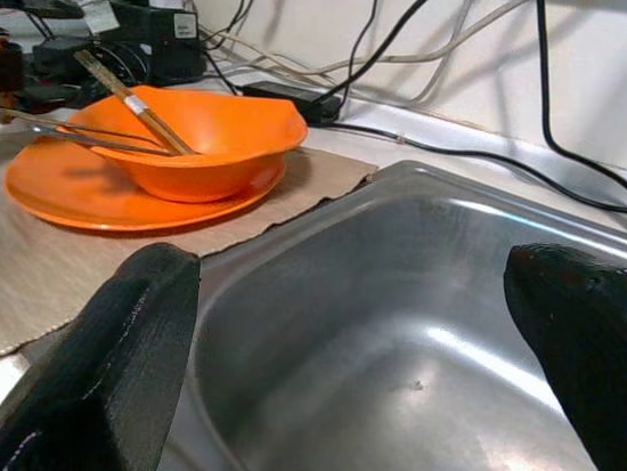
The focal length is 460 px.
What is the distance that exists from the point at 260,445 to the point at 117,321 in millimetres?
347

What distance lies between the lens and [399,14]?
54.1 cm

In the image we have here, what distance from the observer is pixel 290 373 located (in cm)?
41.0

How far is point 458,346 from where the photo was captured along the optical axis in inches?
19.07

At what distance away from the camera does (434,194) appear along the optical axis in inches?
18.03

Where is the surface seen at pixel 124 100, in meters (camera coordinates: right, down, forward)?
(-0.171, -0.122, 0.412)

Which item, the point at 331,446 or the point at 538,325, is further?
the point at 331,446

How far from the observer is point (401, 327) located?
0.494 metres

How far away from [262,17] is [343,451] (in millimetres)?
604

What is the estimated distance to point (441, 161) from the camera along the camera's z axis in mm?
534

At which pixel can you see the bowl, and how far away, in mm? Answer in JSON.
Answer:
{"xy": [212, 134], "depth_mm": 448}

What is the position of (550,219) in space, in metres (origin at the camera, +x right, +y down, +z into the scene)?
(0.224, -0.015, 0.428)

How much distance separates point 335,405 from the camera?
1.409ft

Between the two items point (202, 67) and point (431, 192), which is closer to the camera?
point (431, 192)

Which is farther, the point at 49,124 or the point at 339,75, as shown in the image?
the point at 339,75

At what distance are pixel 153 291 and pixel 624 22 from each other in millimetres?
505

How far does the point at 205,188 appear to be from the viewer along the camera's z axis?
0.346m

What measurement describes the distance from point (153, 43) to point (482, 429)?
67.3 cm
